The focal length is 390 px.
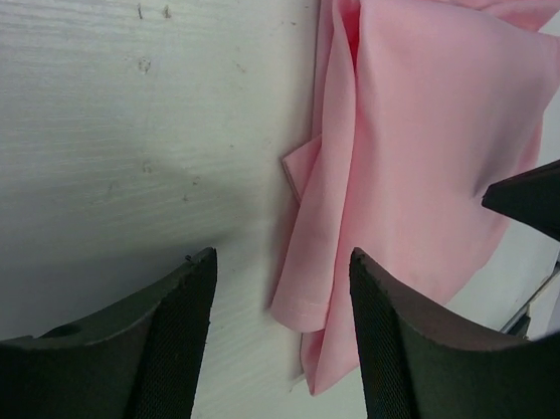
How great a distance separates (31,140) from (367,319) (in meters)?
0.103

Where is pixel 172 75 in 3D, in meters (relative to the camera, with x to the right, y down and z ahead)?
(-0.032, -0.040, 0.120)

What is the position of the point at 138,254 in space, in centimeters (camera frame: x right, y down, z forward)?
(-4.6, 1.5, 13.0)

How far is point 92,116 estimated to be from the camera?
0.357 ft

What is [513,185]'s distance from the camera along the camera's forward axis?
214mm

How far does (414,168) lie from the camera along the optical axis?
0.191 meters

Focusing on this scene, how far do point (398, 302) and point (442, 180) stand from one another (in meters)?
0.139

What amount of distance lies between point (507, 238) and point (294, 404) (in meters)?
0.318

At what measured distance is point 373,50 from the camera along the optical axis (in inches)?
5.77

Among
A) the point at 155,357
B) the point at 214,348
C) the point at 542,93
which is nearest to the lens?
the point at 155,357

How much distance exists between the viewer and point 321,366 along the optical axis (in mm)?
200

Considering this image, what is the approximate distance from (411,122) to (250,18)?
87 millimetres

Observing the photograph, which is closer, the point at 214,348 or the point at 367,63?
the point at 367,63

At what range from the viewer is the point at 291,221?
0.175 metres

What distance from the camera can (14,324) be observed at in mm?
112

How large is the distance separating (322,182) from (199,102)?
0.188ft

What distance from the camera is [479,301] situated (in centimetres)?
41.3

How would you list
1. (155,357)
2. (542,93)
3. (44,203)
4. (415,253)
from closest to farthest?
(155,357) → (44,203) → (415,253) → (542,93)

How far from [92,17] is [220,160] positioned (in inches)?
2.24

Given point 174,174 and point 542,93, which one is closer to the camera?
point 174,174

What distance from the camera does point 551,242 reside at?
0.595m

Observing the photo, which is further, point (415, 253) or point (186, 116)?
point (415, 253)

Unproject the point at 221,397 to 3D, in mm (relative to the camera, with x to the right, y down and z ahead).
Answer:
(-26, 86, 179)
